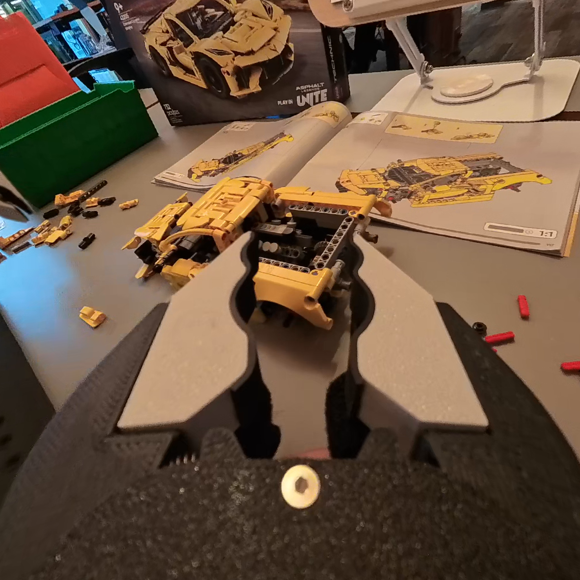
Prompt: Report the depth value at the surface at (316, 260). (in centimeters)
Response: About 22.0 centimeters.

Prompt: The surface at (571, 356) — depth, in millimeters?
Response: It's 168 millimeters away.

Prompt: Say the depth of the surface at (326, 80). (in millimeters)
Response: 445 millimeters, roughly.

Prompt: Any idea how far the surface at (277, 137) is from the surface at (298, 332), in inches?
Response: I get 11.5 inches.

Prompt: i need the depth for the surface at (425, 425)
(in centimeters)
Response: Depth: 6.3 centimeters.

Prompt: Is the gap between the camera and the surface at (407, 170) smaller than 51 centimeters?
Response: Yes

